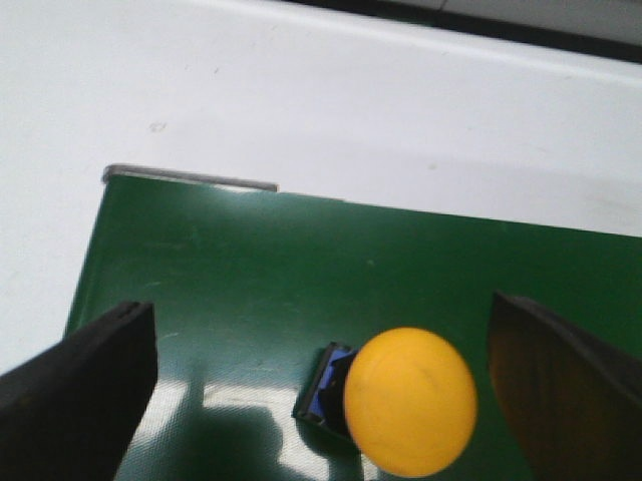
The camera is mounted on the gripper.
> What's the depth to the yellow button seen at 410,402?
Around 0.130 metres.
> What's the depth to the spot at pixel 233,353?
Around 0.202 metres.
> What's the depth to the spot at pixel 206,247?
Around 0.217 metres.
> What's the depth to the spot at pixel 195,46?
Around 0.339 metres.
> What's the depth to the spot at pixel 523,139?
Around 0.346 metres.
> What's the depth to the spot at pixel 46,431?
Around 0.065 metres.
